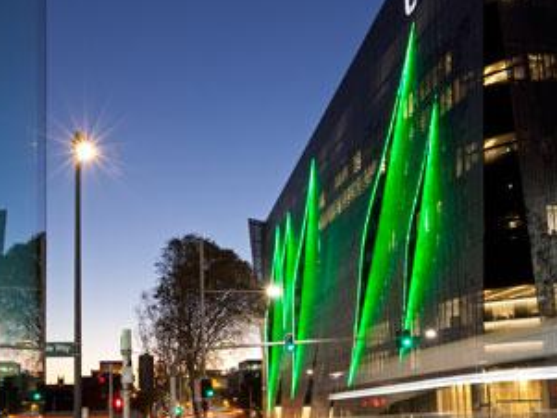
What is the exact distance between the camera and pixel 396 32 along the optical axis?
235ft

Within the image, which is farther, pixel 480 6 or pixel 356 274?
pixel 356 274

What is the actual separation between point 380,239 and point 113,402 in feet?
160

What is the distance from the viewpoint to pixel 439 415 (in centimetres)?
2575

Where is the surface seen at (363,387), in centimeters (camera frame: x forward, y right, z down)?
(5891, 505, 1062)

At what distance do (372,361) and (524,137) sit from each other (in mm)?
22069

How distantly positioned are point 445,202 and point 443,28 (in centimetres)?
1072

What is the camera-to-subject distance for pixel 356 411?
181ft

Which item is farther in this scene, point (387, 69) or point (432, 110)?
point (387, 69)

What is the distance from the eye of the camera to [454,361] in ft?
97.6

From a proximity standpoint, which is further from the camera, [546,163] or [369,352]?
[369,352]

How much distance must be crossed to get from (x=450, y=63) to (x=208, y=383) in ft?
92.5

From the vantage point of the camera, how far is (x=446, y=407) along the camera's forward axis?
25950 millimetres

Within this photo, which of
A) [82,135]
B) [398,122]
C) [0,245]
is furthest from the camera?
[398,122]

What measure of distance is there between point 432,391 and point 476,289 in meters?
22.5

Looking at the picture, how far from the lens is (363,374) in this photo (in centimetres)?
6744

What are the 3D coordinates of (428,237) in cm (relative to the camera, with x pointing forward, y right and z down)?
(6126, 923, 177)

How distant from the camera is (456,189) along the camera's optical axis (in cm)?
5690

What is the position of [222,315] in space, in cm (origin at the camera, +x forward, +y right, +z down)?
(7599, -429, 821)

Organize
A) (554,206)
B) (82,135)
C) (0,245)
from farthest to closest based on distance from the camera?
(554,206) → (82,135) → (0,245)

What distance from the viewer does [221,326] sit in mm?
76045

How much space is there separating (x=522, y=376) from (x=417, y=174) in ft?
144

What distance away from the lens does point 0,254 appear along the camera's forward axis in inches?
123
